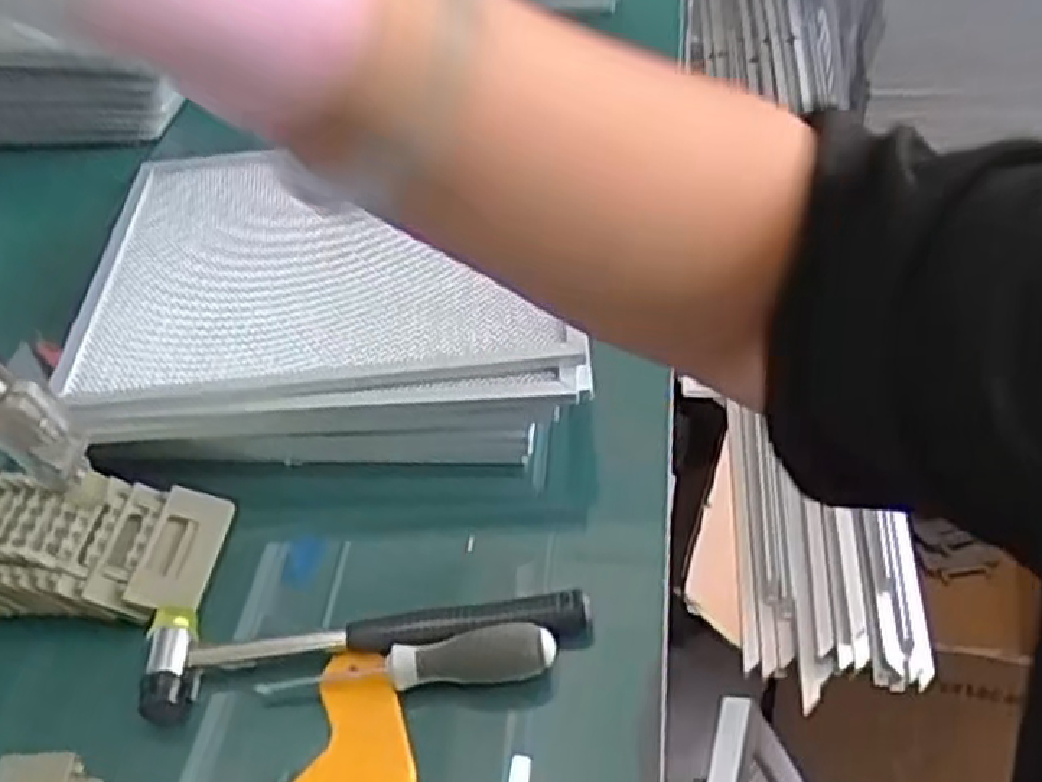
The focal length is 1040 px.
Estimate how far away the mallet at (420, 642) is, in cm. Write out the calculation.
Opposite edges: (147, 650), (589, 628)
True size ≈ 24.5 cm
Size in the image = √((589 - 147)² + (650 - 628)²) = 443 px
Depth = focal length × true size / size in the image = 1040 × 24.5 / 443 = 57.5 cm
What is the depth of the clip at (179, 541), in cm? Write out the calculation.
Opposite edges: (204, 492), (157, 610)
True size ≈ 7.7 cm
Size in the image = √((204 - 157)² + (610 - 492)²) = 127 px
Depth = focal length × true size / size in the image = 1040 × 7.7 / 127 = 63.1 cm
